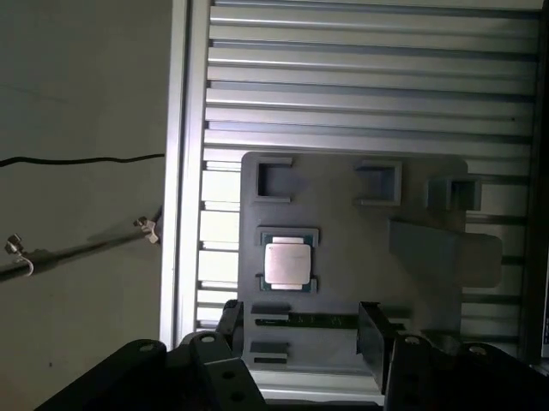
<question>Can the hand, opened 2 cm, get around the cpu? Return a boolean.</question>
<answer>false</answer>
